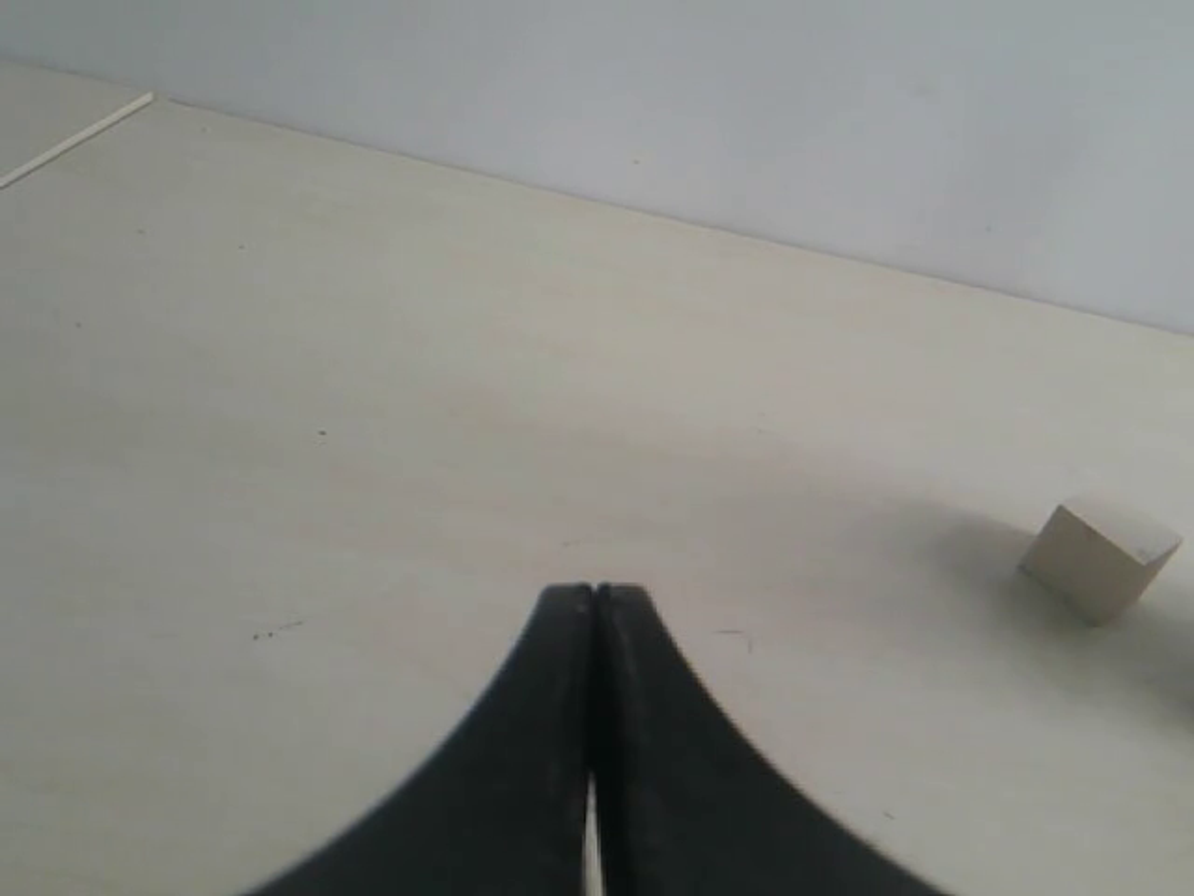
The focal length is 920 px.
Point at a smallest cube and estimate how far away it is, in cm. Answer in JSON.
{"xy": [1101, 560], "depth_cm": 39.4}
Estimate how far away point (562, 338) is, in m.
0.516
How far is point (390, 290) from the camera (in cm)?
52.4
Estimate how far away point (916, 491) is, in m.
0.456
